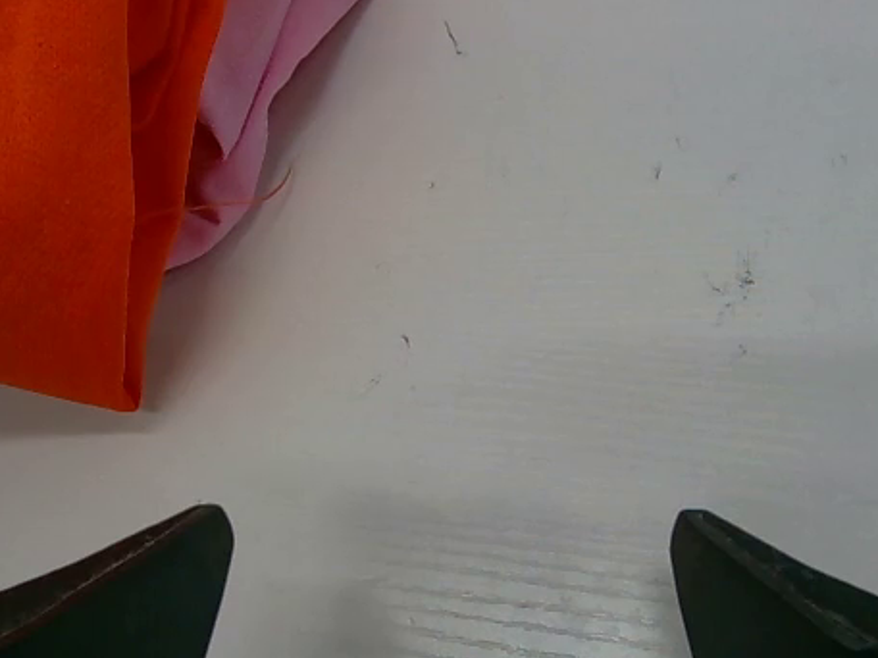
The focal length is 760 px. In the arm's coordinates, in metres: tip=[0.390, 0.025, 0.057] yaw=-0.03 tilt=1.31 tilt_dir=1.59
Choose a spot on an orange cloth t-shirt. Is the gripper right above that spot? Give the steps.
Orange cloth t-shirt: at (4, 158)
Going straight down, the gripper lands at: (480, 573)
Error right in the image: about -0.097 m
Error up in the image: about 0.079 m
Image right, in the arm's axes = (cos(yaw), sin(yaw)) = (cos(-0.03), sin(-0.03)) = (1.000, -0.030)
Image up, in the arm's axes = (-sin(yaw), cos(yaw)) = (0.030, 1.000)
Move = error right * image right + error up * image up = -0.097 * (1.000, -0.030) + 0.079 * (0.030, 1.000) = (-0.095, 0.082) m
Goal = tip + move = (0.390, 0.025) + (-0.095, 0.082) = (0.295, 0.107) m
Length of the move = sqrt((-0.095)^2 + 0.082^2) = 0.125 m
Lined up (within 0.02 m)? 0.125 >= 0.02, so no
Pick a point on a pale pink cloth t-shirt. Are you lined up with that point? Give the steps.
Pale pink cloth t-shirt: at (264, 101)
Going straight down, the gripper lands at: (480, 573)
Error right in the image: about -0.064 m
Error up in the image: about 0.143 m
Image right, in the arm's axes = (cos(yaw), sin(yaw)) = (cos(-0.03), sin(-0.03)) = (1.000, -0.030)
Image up, in the arm's axes = (-sin(yaw), cos(yaw)) = (0.030, 1.000)
Move = error right * image right + error up * image up = -0.064 * (1.000, -0.030) + 0.143 * (0.030, 1.000) = (-0.060, 0.145) m
Goal = tip + move = (0.390, 0.025) + (-0.060, 0.145) = (0.330, 0.170) m
Length of the move = sqrt((-0.060)^2 + 0.145^2) = 0.157 m
Lined up (within 0.02 m)? 0.157 >= 0.02, so no
